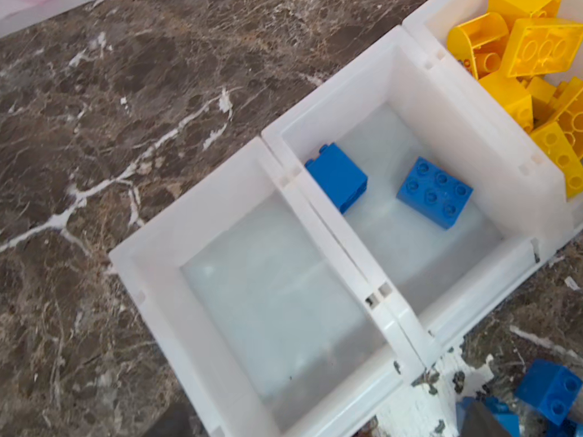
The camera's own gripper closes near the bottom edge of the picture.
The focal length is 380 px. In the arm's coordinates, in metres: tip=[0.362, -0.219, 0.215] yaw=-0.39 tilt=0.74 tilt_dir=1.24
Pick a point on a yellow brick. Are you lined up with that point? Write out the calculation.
Yellow brick: pixel (549, 138)
Going straight down, the gripper lands at: (338, 351)
Offset right in the picture: about 0.145 m
Offset up in the picture: about 0.133 m
Picture right, in the arm's axes = (cos(yaw), sin(yaw)) = (cos(-0.39), sin(-0.39)) = (0.925, -0.380)
Picture up, in the arm's axes = (-sin(yaw), cos(yaw)) = (0.380, 0.925)
Move = offset right * picture right + offset up * picture up = 0.145 * (0.925, -0.380) + 0.133 * (0.380, 0.925) = (0.185, 0.068) m
Goal = tip + move = (0.362, -0.219) + (0.185, 0.068) = (0.547, -0.151) m
Length of the move = sqrt(0.185^2 + 0.068^2) = 0.197 m
Lined up (within 0.02 m)? 0.197 >= 0.02, so no
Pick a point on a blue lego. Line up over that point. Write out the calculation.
Blue lego: pixel (433, 192)
Going straight down, the gripper lands at: (338, 351)
Offset right in the picture: about 0.073 m
Offset up in the picture: about 0.110 m
Picture right, in the arm's axes = (cos(yaw), sin(yaw)) = (cos(-0.39), sin(-0.39)) = (0.925, -0.380)
Picture up, in the arm's axes = (-sin(yaw), cos(yaw)) = (0.380, 0.925)
Move = offset right * picture right + offset up * picture up = 0.073 * (0.925, -0.380) + 0.110 * (0.380, 0.925) = (0.109, 0.074) m
Goal = tip + move = (0.362, -0.219) + (0.109, 0.074) = (0.471, -0.145) m
Length of the move = sqrt(0.109^2 + 0.074^2) = 0.132 m
Already lined up (within 0.02 m)? 0.132 >= 0.02, so no
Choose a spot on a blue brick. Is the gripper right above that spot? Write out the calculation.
Blue brick: pixel (549, 387)
Going straight down, the gripper lands at: (338, 351)
Offset right in the picture: about 0.135 m
Offset up in the picture: about -0.017 m
Picture right, in the arm's axes = (cos(yaw), sin(yaw)) = (cos(-0.39), sin(-0.39)) = (0.925, -0.380)
Picture up, in the arm's axes = (-sin(yaw), cos(yaw)) = (0.380, 0.925)
Move = offset right * picture right + offset up * picture up = 0.135 * (0.925, -0.380) + (-0.017) * (0.380, 0.925) = (0.118, -0.067) m
Goal = tip + move = (0.362, -0.219) + (0.118, -0.067) = (0.480, -0.286) m
Length of the move = sqrt(0.118^2 + (-0.067)^2) = 0.136 m
Lined up (within 0.02 m)? 0.136 >= 0.02, so no
